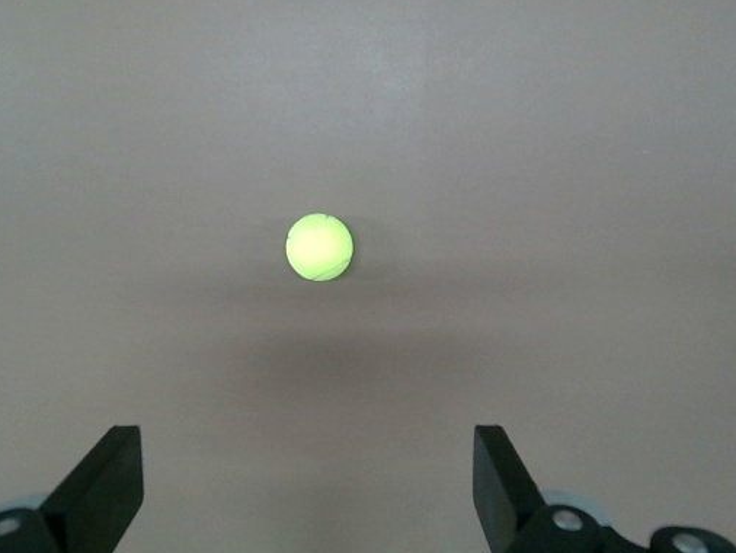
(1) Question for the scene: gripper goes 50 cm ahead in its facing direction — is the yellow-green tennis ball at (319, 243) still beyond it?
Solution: no
